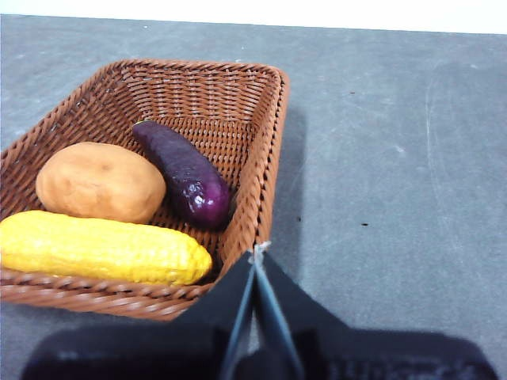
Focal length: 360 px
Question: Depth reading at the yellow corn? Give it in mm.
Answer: 204 millimeters

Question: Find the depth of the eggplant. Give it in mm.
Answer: 245 millimeters

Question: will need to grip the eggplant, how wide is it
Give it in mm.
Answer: 36 millimeters

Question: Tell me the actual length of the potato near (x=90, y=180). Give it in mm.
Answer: 83 millimeters

